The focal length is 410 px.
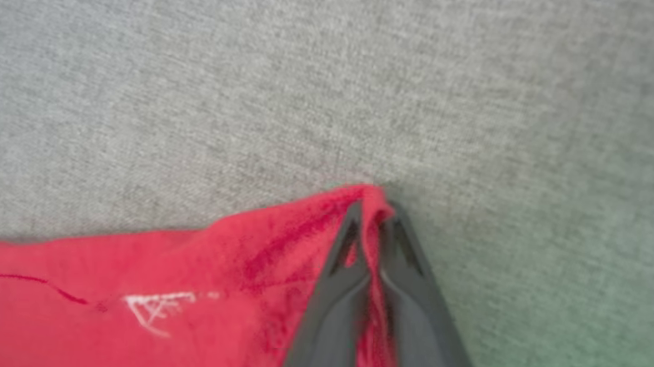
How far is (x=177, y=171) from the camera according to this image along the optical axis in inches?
4.52

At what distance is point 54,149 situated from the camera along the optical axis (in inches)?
5.04

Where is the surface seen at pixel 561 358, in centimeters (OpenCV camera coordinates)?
(5.4, 4.0, 8.7)

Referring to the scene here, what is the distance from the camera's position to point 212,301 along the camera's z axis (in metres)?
0.11

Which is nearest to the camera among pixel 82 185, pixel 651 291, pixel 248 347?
pixel 651 291

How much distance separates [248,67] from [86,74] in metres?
0.05

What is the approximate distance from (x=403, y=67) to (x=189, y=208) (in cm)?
6.7

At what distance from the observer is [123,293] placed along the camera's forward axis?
0.384 ft

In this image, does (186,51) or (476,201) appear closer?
(476,201)

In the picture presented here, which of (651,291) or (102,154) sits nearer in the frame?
(651,291)

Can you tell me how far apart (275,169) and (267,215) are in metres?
0.01

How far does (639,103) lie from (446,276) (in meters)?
0.06

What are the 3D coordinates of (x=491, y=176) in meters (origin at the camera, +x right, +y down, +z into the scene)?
(0.037, -0.002, 0.090)

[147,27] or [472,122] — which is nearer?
[472,122]

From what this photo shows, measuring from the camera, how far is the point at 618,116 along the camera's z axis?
0.08m

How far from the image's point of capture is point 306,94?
0.10 meters

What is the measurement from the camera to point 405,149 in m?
0.10

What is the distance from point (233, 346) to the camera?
106 mm

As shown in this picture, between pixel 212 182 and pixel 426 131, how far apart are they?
57 millimetres

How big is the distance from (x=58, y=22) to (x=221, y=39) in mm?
55

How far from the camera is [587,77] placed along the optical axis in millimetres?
83

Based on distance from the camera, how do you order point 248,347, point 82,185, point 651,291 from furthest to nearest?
point 82,185 > point 248,347 > point 651,291

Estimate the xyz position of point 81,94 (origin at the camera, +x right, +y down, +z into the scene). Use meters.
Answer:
(-0.071, -0.026, 0.124)
